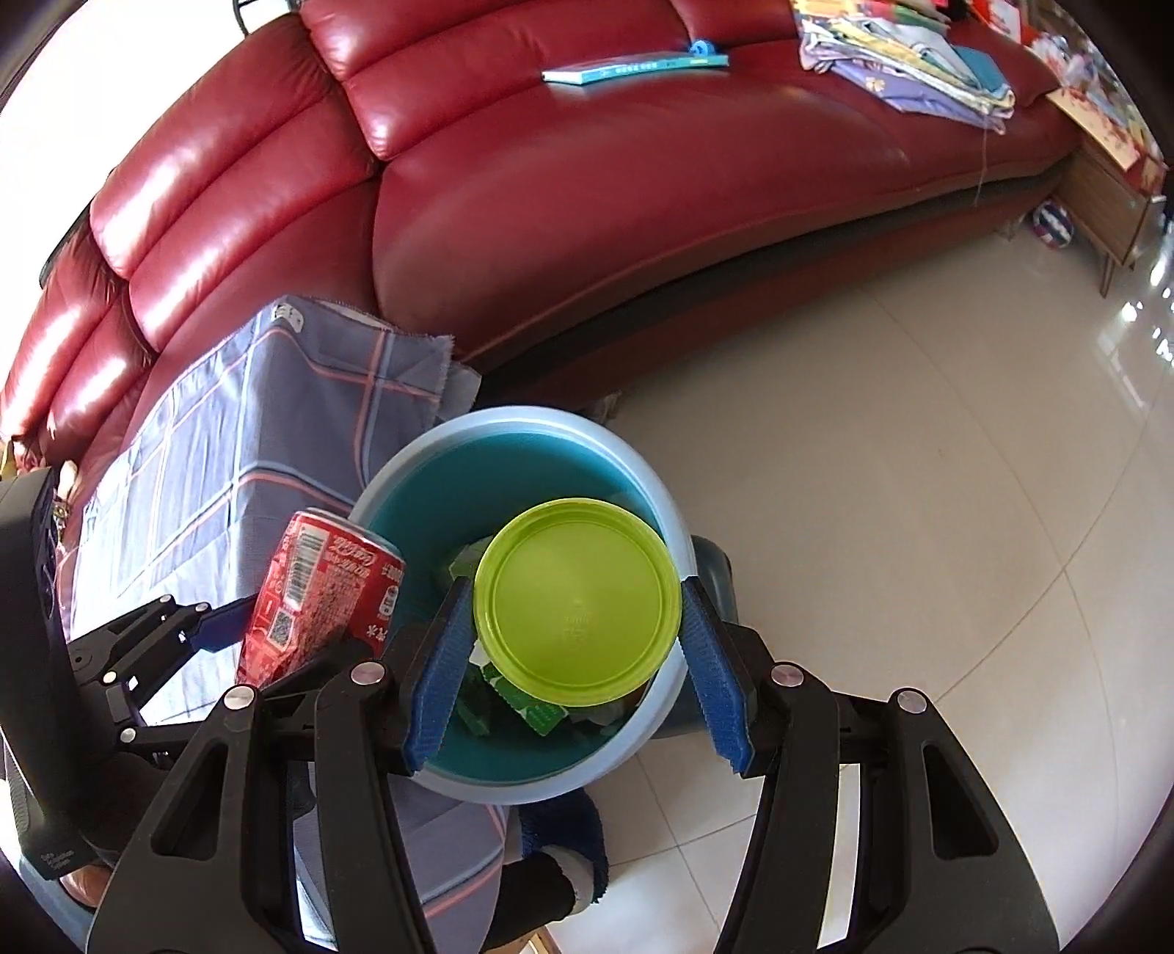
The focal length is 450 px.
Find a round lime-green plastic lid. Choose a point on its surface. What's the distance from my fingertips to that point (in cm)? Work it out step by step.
Where the fingertips would meet: pixel (576, 601), depth ≈ 12.9 cm
Round lime-green plastic lid: pixel (577, 599), depth ≈ 11.7 cm
Forward = object depth − fingertip depth = 11.7 − 12.9 = -1.2 cm
Right of the fingertips ≈ 0.0 cm
Down from the fingertips ≈ -0.4 cm
Straight-line distance = √(forward² + right² + down²) = √((-1.2)² + 0.0² + (-0.4)²) = 1.3 cm
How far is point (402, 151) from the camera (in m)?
0.661
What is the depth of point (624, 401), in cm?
77.1
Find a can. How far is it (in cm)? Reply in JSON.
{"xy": [315, 587], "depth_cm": 14.8}
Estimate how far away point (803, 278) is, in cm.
53.2
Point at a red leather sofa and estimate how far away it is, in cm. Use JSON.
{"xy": [587, 221], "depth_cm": 40.4}
